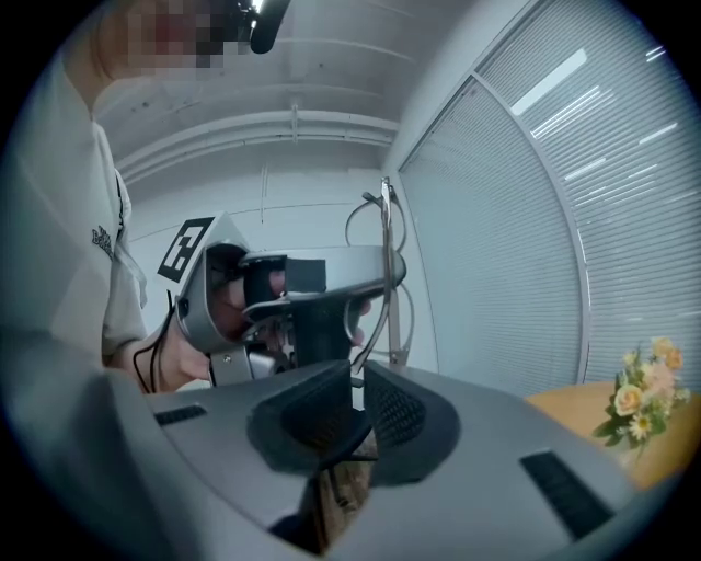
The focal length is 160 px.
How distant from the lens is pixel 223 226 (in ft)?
0.370

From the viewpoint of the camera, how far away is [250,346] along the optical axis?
4.32 inches

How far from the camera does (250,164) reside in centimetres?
142.2

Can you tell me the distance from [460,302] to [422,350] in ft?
2.130

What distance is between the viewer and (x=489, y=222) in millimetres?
755

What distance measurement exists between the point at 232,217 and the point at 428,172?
178.2cm

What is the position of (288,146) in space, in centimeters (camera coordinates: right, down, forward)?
(-77.5, -154.8, 155.5)

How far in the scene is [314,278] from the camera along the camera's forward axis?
109mm

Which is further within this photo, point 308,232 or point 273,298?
point 308,232

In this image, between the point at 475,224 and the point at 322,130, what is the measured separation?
152.7 cm

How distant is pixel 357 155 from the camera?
174.0 centimetres

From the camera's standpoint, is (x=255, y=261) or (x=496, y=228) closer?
(x=255, y=261)

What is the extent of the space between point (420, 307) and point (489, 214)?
37.65 inches

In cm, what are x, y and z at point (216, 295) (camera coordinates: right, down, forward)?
(-11.0, 1.3, 10.9)

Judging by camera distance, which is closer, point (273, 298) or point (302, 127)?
point (273, 298)

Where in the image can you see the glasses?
(387,253)

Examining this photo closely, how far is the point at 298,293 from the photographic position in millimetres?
107

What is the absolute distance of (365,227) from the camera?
62.80 inches
